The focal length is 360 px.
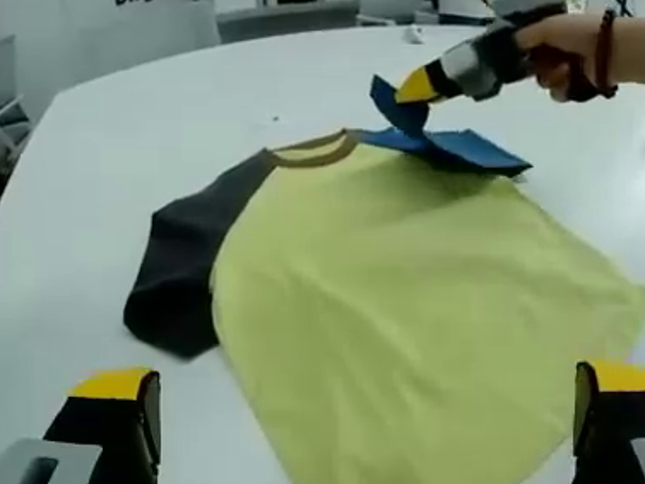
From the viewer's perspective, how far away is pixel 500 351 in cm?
24.1

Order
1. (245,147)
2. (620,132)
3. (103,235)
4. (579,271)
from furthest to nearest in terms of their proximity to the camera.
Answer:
(620,132) > (245,147) > (103,235) > (579,271)

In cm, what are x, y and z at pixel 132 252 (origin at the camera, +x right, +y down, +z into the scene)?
(-19.3, 1.4, 33.3)

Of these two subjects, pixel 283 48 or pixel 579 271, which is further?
pixel 283 48

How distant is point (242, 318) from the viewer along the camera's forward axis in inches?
10.56

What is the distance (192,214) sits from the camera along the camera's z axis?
1.135 ft

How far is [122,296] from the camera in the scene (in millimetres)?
293

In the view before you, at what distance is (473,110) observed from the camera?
0.56m

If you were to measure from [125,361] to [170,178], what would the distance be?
0.25 metres

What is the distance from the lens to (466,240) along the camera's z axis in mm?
330

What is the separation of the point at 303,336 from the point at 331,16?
2.49 metres

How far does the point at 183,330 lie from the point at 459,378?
206 mm

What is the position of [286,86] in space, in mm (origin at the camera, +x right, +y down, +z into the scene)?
(-72, -291, 638)

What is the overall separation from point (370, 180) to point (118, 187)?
320 millimetres

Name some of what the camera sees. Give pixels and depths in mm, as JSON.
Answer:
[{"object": "yellow shirt", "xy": [399, 327], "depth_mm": 264}]

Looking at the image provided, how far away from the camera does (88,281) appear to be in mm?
304

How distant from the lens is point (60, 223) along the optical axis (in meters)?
0.37

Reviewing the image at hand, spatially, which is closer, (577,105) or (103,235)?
(103,235)
